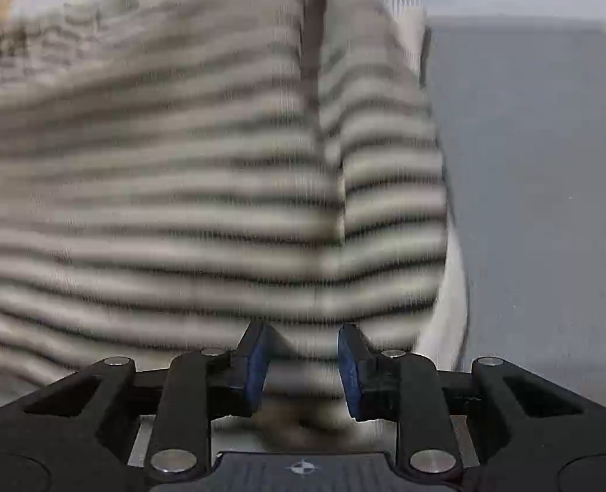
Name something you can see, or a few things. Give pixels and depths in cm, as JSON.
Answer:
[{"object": "gray blanket", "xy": [603, 189], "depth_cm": 18.8}, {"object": "striped shirt", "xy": [144, 166], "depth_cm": 18.3}]

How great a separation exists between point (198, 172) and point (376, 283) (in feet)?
0.275

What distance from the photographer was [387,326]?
0.489 feet

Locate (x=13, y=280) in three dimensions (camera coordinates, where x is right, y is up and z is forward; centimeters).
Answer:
(-14.0, -1.7, 17.9)

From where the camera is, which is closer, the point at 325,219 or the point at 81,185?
the point at 325,219

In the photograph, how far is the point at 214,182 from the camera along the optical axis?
0.562 ft

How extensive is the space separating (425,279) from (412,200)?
0.029 m

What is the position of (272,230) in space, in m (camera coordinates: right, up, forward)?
(-0.011, 0.006, 0.160)

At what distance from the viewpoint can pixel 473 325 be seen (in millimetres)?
185

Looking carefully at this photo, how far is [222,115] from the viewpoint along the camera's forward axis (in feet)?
0.595

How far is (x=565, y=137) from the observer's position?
202mm

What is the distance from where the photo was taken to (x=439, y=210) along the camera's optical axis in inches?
6.08

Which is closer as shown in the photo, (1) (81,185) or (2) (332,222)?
(2) (332,222)

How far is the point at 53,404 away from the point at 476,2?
1.005ft

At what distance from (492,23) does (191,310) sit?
0.801ft

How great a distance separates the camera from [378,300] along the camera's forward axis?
15.1cm

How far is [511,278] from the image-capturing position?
0.187 metres
